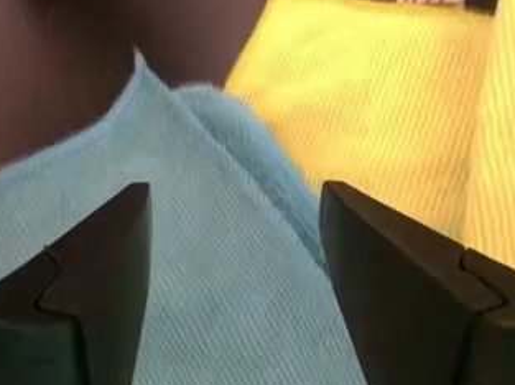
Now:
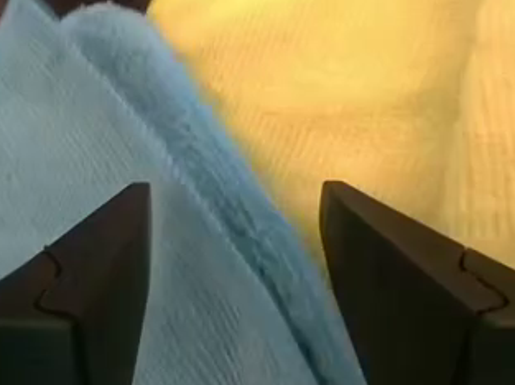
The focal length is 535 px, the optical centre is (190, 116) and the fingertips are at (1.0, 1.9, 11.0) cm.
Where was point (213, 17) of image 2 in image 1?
[275, 100]
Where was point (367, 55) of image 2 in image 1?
[398, 134]
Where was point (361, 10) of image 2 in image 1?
[391, 100]
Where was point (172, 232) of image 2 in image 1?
[274, 267]
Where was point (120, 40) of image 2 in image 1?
[221, 111]
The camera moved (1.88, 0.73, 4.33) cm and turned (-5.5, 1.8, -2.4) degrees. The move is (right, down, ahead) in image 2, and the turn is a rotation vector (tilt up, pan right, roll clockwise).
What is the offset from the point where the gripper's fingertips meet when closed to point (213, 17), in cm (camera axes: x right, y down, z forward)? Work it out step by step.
Same point in image 1: (275, 100)
Lens distortion: small
Corrected for the turn = (275, 100) rotated by (5.5, -1.8, 2.4) degrees = (260, 52)
Shift in x = 260 - 213 = 47 px
Pixels from centre = 260 - 190 = 70 px
Depth = (focal length * move right - pixels from centre * move ahead) / shift = (535 * 1.88 - 70 * 4.33) / 47 = (1005.8 - 303.1) / 47 = 702.7 / 47 = 15.0 cm
Right of the camera = (x - centre x) * depth / focal length = (213 - 190) * 15.0 / 535 = 0.6 cm
Down from the camera = (y - centre y) * depth / focal length = (17 - 116) * 15.0 / 535 = -2.8 cm
From the fingertips = (right, down, depth) - fingertips = (0.6, -2.8, 15.0) - (1.0, 1.9, 11.0) = (-0.4, -4.7, 4.0) cm
If I closed now, would that point be between the fingertips? no
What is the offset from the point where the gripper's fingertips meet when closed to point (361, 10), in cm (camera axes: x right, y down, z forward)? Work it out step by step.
Same point in image 1: (391, 100)
Lens distortion: small
Corrected for the turn = (391, 100) rotated by (5.5, -1.8, 2.4) degrees = (375, 57)
Shift in y = 57 - 10 = 47 px
Pixels from centre = 57 - 116 = -59 px
Depth = (focal length * move down - pixels from centre * move ahead) / shift = (535 * 0.73 - (-59) * 4.33) / 47 = (390.55 - (-255.47)) / 47 = 646.02 / 47 = 13.7 cm
Right of the camera = (x - centre x) * depth / focal length = (361 - 190) * 13.7 / 535 = 4.4 cm
Down from the camera = (y - centre y) * depth / focal length = (10 - 116) * 13.7 / 535 = -2.7 cm
From the fingertips = (right, down, depth) - fingertips = (4.4, -2.7, 13.7) - (1.0, 1.9, 11.0) = (3.4, -4.6, 2.7) cm
If I closed now, would that point be between the fingertips? no
